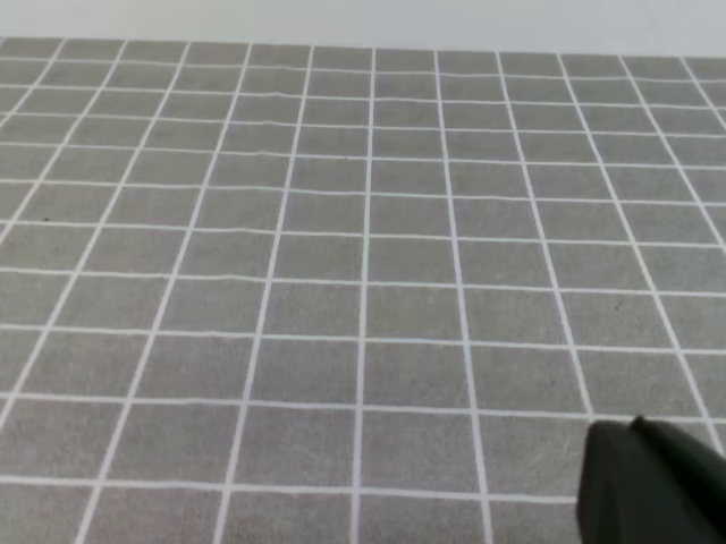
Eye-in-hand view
[INFO] camera depth of the surface at (362, 448) (cm): 29.1
[INFO] the surface at (677, 319) depth from viewpoint (cm): 36.1
[INFO] the surface at (526, 431) z-depth (cm): 30.5
